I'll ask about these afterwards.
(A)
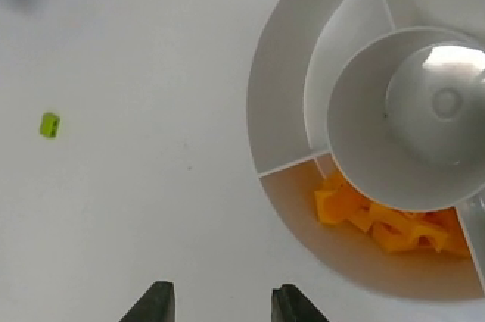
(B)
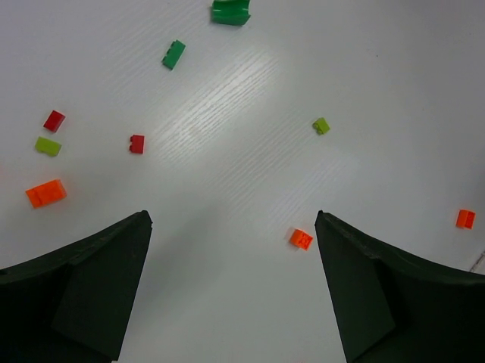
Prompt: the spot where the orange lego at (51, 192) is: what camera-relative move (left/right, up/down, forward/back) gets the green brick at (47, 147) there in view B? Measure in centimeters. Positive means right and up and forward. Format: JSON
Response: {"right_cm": 0.3, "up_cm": -3.7, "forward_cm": -0.1}

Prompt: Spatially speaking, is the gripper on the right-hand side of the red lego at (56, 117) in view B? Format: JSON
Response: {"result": true}

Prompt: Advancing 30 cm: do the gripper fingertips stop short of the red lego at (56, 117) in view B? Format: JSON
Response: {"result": false}

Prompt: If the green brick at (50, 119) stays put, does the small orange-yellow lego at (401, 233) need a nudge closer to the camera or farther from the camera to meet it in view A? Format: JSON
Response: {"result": "farther"}

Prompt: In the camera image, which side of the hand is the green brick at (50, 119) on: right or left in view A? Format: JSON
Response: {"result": "left"}

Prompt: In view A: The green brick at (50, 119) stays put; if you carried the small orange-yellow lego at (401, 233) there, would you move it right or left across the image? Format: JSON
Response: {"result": "left"}

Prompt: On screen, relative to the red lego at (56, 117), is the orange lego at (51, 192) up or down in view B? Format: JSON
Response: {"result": "down"}

